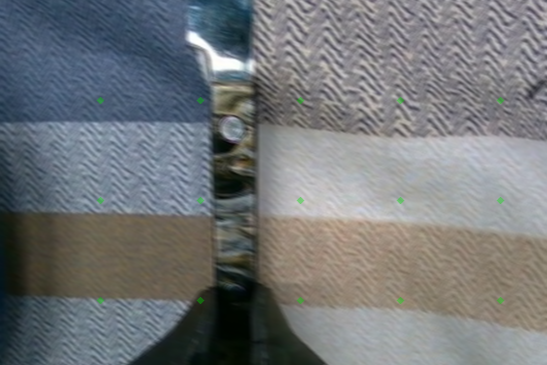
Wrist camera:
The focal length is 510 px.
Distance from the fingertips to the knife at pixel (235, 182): 1.5 inches.
